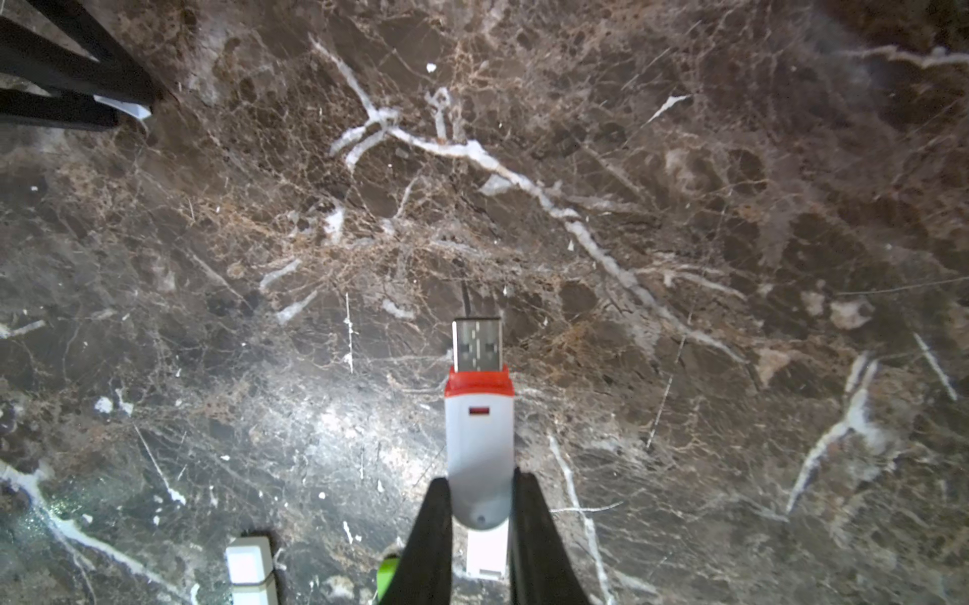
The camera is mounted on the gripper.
The horizontal direction the usb drive must move in the image to reach the small white cap at pixel 247,553 is left.
the usb drive is the destination; in depth from the camera, the small white cap at pixel 247,553 goes closer
the on-screen vertical direction for getting the usb drive to the small white cap at pixel 247,553 is down
